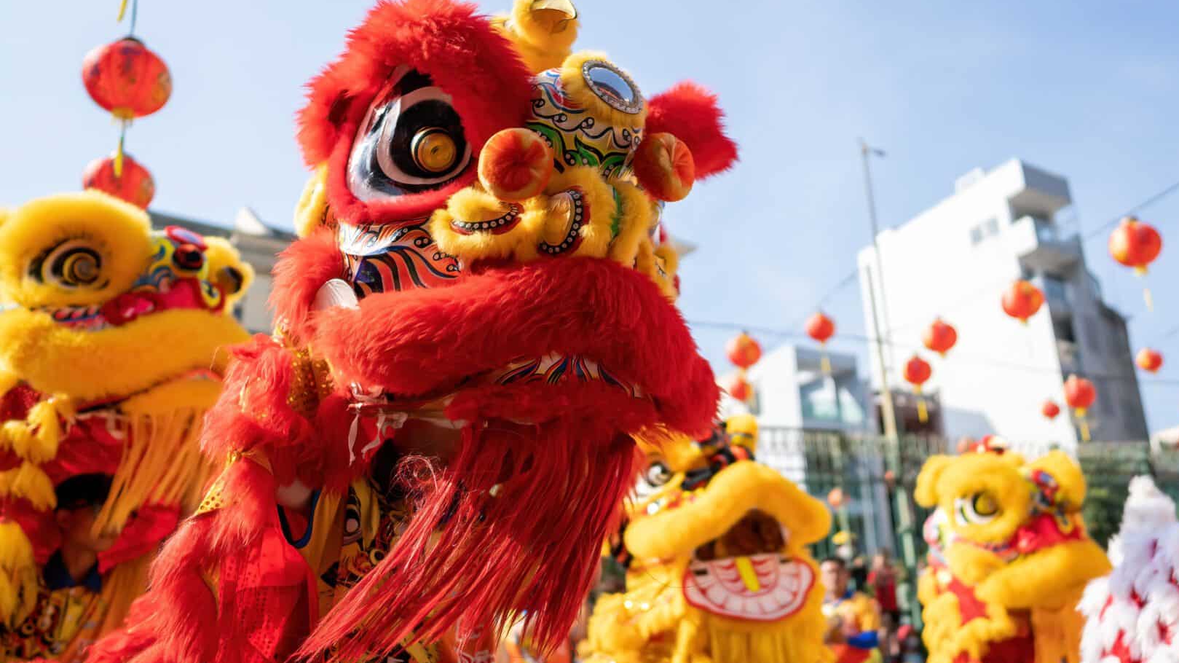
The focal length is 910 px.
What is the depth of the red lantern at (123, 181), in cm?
385.4
